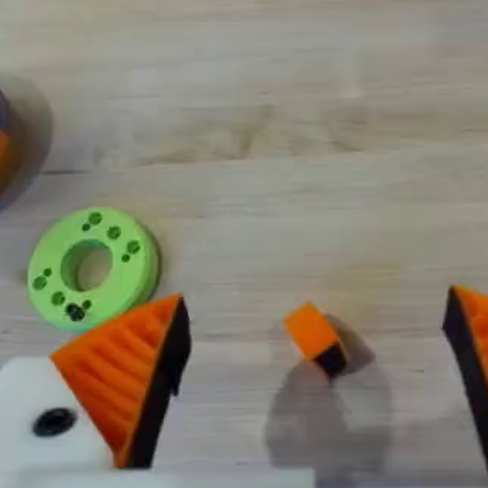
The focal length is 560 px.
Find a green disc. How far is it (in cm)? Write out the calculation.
Location: (93, 229)
Opposite edges: (30, 296), (151, 236)
Span in the image = √((151 - 30)² + (296 - 236)²) = 135 px
Physical span ≈ 9.2 cm
Depth = focal length × physical span / span in the image = 560 × 9.2 / 135 = 38.2 cm
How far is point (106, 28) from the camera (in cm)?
47.1
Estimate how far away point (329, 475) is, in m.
0.339
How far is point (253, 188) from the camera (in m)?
0.406
